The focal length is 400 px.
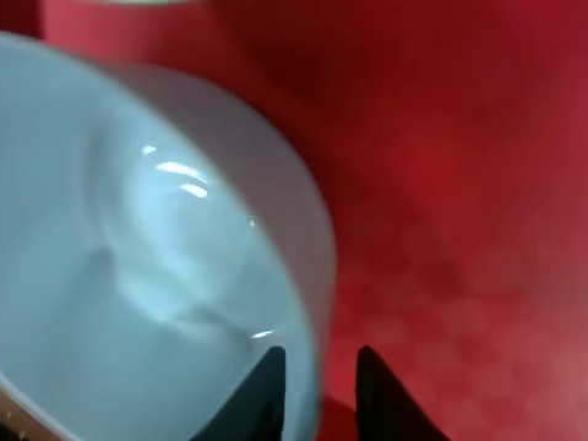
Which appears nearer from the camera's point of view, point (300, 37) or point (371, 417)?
point (371, 417)

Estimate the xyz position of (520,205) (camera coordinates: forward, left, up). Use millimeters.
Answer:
(90, -53, 4)

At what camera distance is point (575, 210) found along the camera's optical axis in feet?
0.279

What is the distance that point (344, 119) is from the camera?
0.322ft

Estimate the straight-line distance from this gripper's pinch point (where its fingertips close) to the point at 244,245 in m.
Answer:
0.041

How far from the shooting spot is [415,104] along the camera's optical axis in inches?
3.54

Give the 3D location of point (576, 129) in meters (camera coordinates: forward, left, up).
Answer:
(0.079, -0.059, 0.019)

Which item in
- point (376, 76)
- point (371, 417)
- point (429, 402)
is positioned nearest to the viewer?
point (371, 417)

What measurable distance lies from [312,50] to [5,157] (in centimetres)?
8.8

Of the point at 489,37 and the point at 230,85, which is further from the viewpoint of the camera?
the point at 230,85

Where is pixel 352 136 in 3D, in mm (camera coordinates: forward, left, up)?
(99, -15, 21)

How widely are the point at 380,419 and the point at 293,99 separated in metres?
0.075

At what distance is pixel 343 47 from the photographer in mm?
91

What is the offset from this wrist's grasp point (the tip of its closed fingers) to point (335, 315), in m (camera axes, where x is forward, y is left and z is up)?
(0.032, -0.007, 0.004)

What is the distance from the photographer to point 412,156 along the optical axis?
0.313 ft

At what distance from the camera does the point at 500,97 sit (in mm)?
82

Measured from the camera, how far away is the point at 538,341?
102 millimetres

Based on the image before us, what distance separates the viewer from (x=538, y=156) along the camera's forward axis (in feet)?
0.275

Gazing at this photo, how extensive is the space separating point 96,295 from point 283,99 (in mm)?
91

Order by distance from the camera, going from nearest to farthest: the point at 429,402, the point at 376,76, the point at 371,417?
the point at 371,417
the point at 376,76
the point at 429,402

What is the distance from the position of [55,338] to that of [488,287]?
0.428ft

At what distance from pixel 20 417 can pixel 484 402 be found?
27.5cm

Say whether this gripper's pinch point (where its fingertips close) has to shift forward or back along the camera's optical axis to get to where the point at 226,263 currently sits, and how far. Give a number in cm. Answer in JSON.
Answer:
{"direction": "forward", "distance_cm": 2.9}

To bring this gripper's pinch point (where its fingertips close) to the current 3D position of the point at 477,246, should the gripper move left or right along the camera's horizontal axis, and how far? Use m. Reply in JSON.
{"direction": "right", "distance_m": 0.040}

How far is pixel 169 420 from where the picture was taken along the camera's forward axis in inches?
5.11

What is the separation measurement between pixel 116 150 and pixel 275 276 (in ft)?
0.193

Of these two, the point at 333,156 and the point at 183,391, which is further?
the point at 183,391
